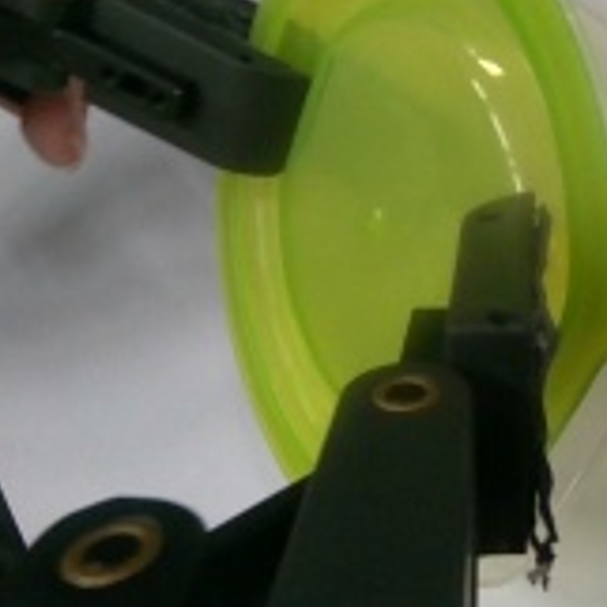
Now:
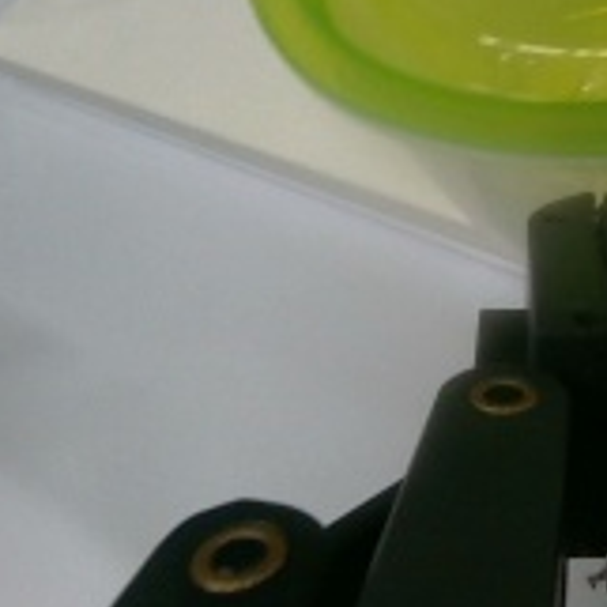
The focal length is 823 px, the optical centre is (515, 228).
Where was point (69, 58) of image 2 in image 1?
out of view
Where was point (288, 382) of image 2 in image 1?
out of view
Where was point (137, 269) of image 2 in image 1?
out of view
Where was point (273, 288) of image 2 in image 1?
out of view
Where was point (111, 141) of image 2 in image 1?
out of view
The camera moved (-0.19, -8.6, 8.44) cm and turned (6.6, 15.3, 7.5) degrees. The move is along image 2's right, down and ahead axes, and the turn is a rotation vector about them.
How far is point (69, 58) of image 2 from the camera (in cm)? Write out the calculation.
Match in image 1: out of view, so can't triangulate
Depth by eye ≈ 22.3 cm
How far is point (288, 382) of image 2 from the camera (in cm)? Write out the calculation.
Match in image 1: out of view, so can't triangulate
Depth by eye ≈ 16.7 cm
